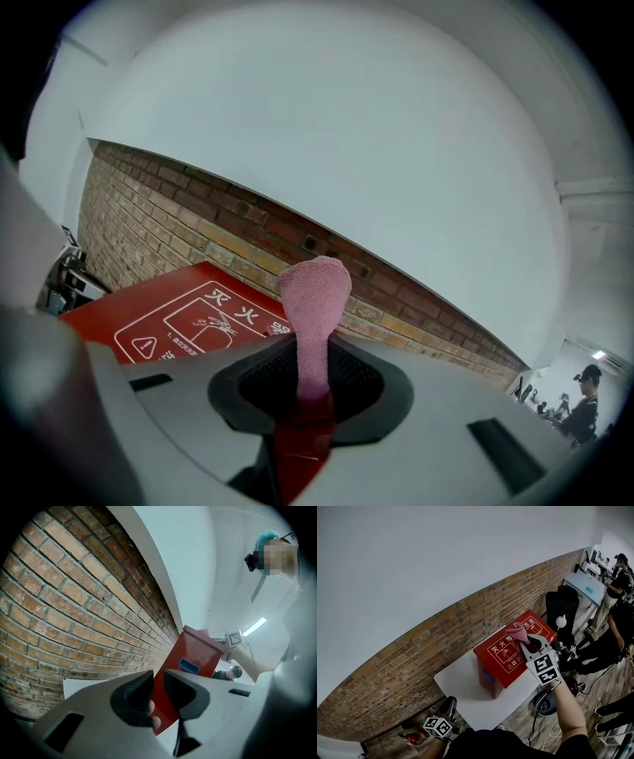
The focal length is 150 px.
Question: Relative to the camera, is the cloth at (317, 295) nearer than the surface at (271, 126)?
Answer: Yes

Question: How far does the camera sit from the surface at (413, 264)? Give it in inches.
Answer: 12.5 in

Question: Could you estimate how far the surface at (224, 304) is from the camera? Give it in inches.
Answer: 5.6 in

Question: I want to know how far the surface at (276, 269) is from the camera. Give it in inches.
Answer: 18.4 in

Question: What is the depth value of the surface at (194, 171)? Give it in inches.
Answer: 16.9 in

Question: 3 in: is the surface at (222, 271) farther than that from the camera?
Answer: Yes

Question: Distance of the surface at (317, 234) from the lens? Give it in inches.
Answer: 17.8 in

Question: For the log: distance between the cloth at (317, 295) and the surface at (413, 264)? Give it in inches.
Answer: 12.4 in

